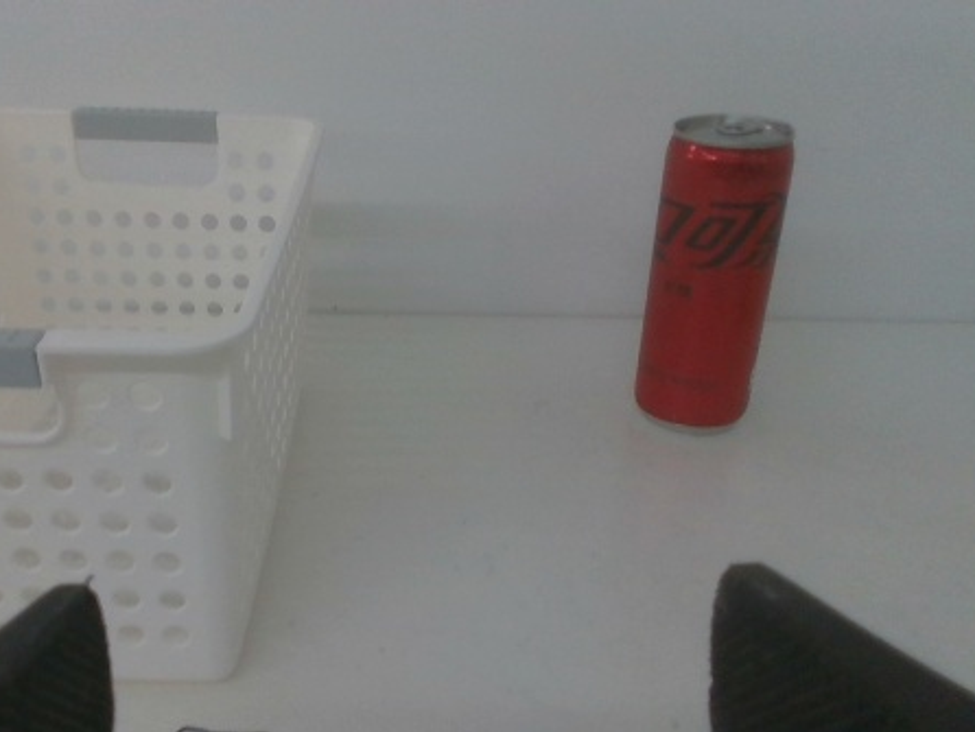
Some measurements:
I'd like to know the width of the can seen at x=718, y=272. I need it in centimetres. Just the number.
5.3

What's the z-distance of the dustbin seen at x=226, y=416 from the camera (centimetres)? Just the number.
28.6

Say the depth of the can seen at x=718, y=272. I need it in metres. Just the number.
0.455

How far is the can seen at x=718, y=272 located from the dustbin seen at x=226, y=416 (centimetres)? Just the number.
26.8

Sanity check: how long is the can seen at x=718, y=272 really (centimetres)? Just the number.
15.1

